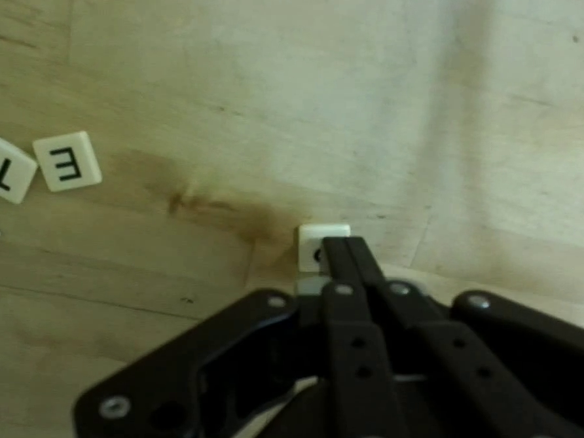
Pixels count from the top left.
- How far into the scene is the pale block at <65, 154>, counting from the camera, in cm?
= 16.7
- width of the pale block at <65, 154>, in cm?
= 2.0
